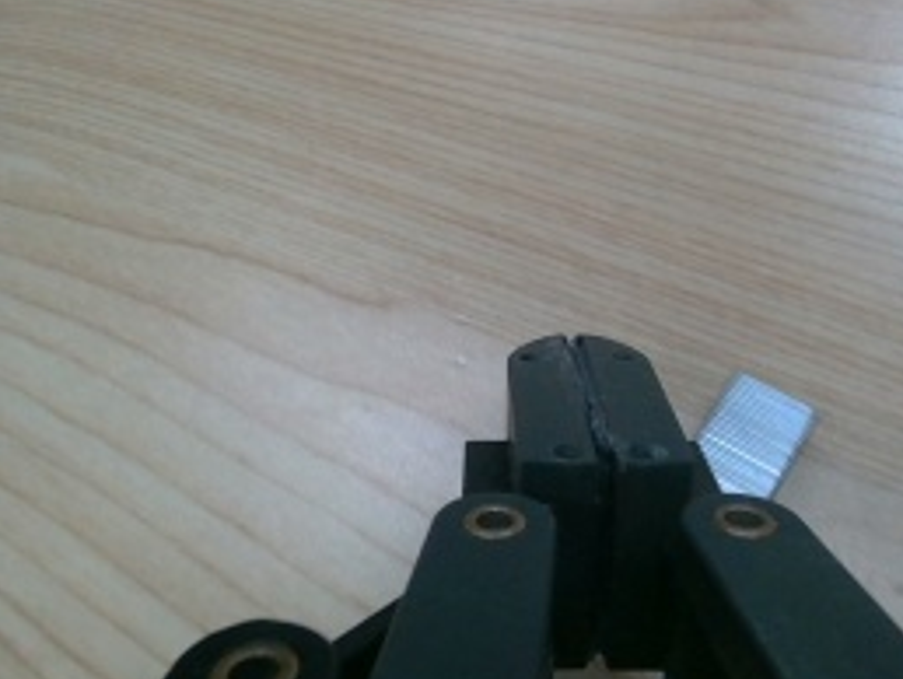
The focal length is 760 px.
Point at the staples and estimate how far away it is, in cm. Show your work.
Location: (757, 432)
Edges: (711, 420), (793, 461)
Span in the image = √((793 - 711)² + (461 - 420)²) = 92 px
Real span ≈ 1.2 cm
Distance from the camera = focal length · real span / span in the image = 760 · 1.2 / 92 = 9.9 cm
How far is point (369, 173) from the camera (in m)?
0.145
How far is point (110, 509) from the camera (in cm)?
11.7
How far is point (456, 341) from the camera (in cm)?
12.5
